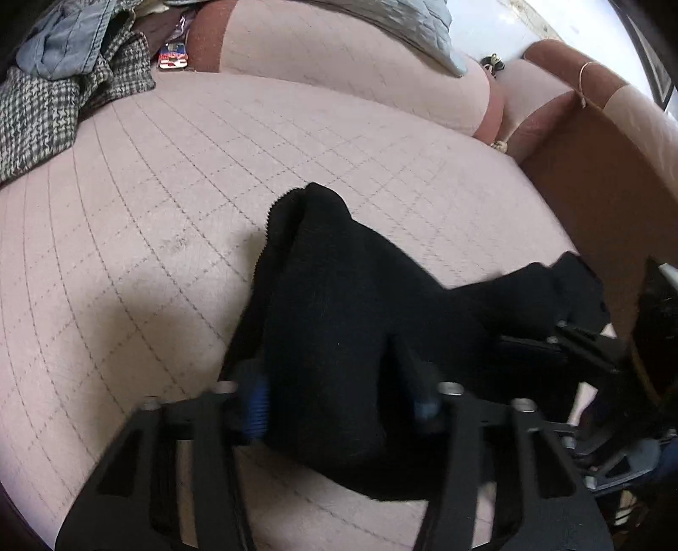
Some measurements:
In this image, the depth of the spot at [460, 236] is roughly 22.6cm.
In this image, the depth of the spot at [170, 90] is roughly 24.7cm.
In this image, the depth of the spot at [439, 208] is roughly 24.0cm.
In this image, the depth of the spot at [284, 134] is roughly 23.4cm.
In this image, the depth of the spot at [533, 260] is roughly 26.0cm.
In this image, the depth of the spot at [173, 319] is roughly 11.0cm.
